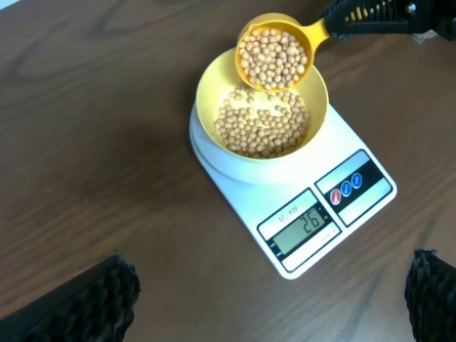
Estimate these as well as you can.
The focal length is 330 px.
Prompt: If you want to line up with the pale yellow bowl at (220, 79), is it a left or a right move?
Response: left

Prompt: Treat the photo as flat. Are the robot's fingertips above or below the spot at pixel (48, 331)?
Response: above

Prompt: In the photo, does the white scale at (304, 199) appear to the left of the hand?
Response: no

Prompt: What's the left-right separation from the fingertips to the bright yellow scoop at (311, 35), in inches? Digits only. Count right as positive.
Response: 1.1

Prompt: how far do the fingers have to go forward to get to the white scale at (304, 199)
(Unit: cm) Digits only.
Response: 21.3

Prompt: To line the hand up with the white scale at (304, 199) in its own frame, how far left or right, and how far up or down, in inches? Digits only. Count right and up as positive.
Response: [1.2, -4.4]

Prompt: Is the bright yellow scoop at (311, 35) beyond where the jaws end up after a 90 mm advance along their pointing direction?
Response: yes

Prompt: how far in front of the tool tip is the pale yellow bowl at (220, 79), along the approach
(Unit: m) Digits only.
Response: 0.255

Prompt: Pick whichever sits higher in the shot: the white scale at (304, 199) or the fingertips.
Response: the white scale at (304, 199)

